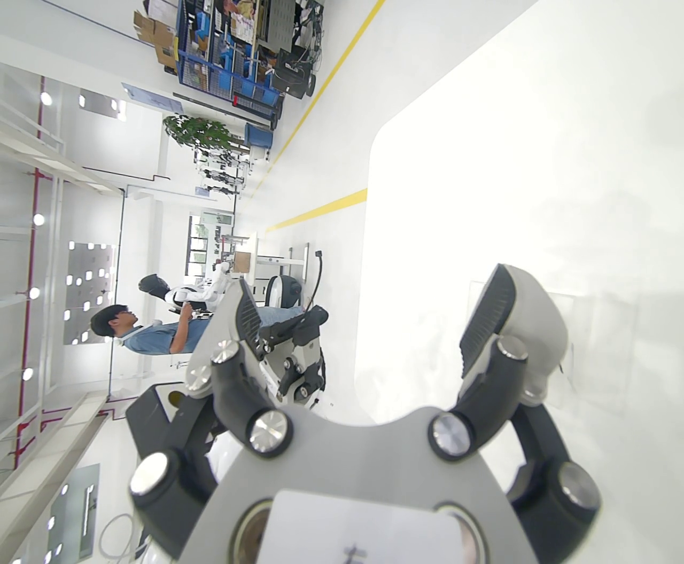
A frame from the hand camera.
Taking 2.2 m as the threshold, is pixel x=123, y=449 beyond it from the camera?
yes
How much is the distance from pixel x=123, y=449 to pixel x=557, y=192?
~7.53 m
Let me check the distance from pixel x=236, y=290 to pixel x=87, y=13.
~6.66 m
